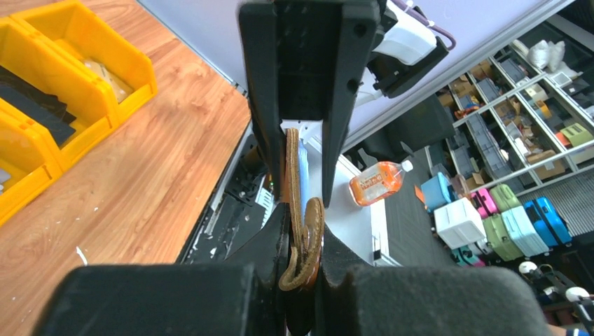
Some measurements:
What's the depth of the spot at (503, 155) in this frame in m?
4.22
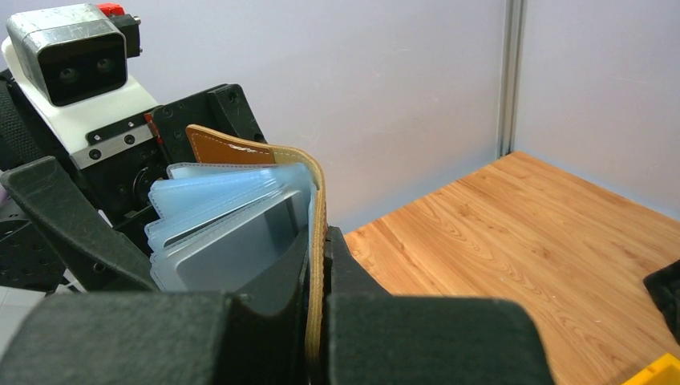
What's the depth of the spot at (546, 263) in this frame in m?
0.62
